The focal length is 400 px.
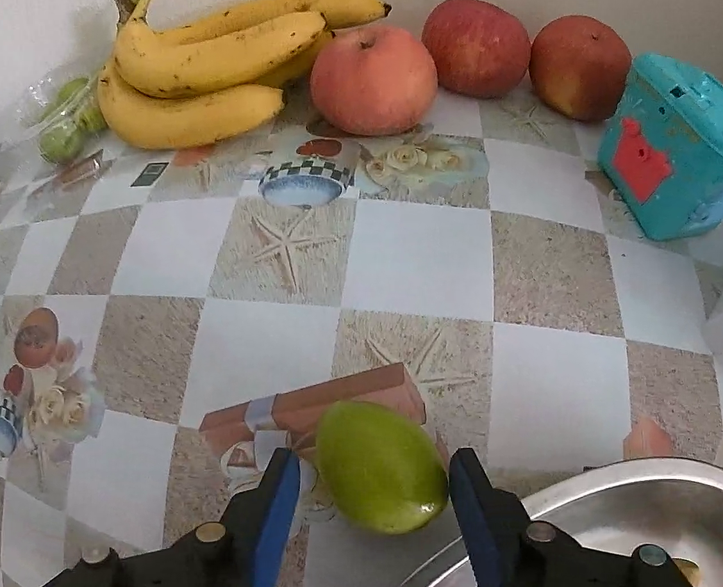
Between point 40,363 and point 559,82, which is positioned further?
point 559,82

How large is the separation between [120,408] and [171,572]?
5.14 inches

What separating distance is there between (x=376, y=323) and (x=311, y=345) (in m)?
0.029

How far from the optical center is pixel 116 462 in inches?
5.75

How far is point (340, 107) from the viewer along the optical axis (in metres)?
0.196

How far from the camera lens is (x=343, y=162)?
0.210 metres

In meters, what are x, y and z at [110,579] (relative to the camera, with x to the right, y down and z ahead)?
(-0.050, 0.052, 0.049)

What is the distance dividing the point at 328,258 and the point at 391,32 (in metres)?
0.131

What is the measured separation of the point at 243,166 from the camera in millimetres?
217

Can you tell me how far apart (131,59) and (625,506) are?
1.179ft

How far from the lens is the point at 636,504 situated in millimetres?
103

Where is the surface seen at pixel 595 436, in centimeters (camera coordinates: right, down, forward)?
(9.7, 5.6, 13.3)

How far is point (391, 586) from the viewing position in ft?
0.380

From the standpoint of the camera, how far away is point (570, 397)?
5.61 inches

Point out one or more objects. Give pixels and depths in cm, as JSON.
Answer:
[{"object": "green mango", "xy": [379, 468], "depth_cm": 10.8}, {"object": "teal box", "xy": [681, 155], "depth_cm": 13.1}, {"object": "metal bowl", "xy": [661, 481], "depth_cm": 9.6}]

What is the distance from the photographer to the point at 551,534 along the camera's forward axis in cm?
6.5

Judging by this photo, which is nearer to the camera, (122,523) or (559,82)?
(122,523)

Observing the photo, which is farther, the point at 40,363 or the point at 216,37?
the point at 216,37
